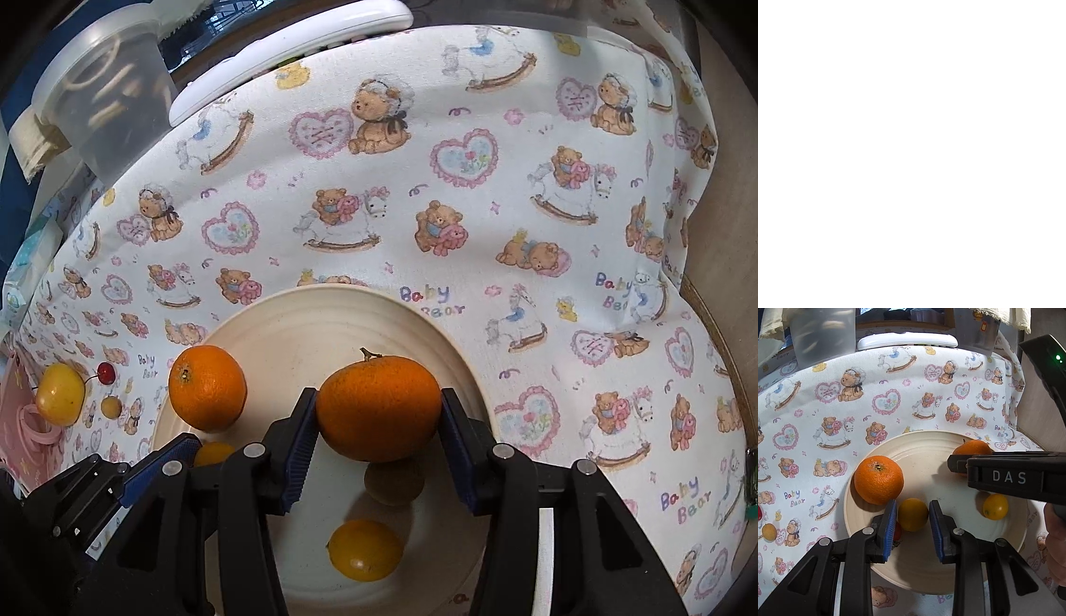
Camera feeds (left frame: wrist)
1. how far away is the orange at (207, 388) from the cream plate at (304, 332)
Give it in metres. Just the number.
0.067
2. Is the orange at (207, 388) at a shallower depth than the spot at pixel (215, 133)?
No.
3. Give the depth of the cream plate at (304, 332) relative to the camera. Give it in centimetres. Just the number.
17.3
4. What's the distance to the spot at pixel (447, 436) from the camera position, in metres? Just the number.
0.093
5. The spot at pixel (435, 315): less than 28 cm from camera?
Yes.
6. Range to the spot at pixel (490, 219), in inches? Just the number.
5.8
